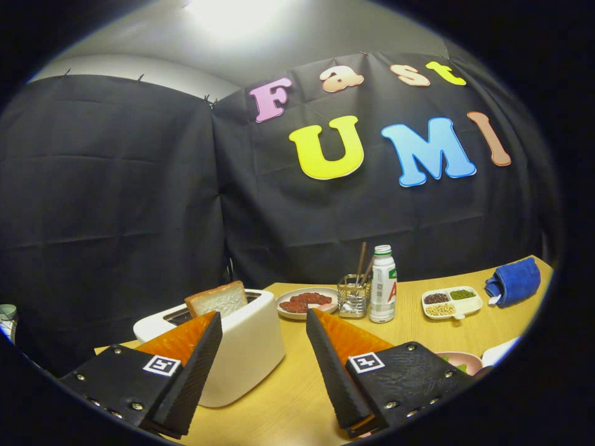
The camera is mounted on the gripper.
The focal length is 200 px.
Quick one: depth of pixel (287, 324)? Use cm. 43.4 centimetres
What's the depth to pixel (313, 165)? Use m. 0.771 metres
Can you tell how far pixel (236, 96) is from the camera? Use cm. 93.8 centimetres
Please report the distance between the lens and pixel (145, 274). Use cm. 54.6 centimetres
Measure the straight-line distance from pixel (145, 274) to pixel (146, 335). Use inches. 23.2 inches
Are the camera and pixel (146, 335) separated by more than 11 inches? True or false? false
